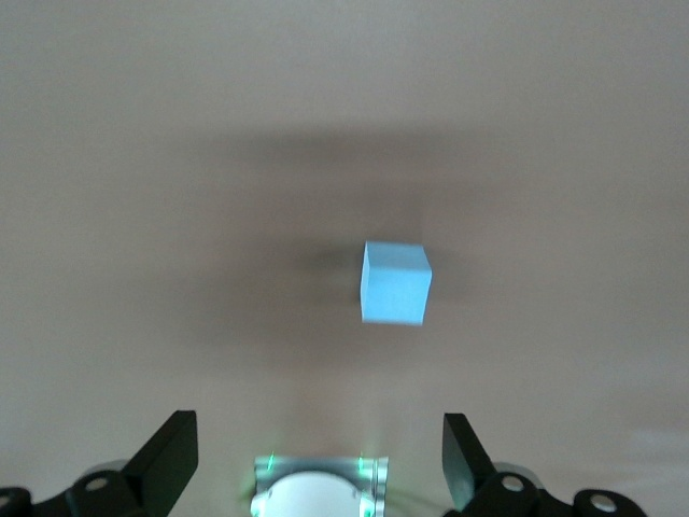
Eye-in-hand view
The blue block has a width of 6.4 cm.
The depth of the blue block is 39.9 cm.
